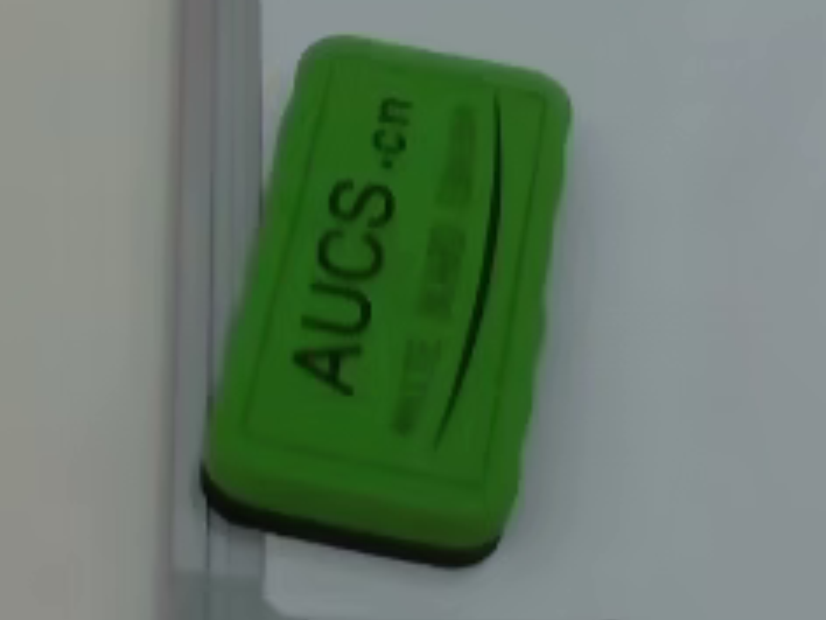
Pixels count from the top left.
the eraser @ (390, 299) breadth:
6 cm
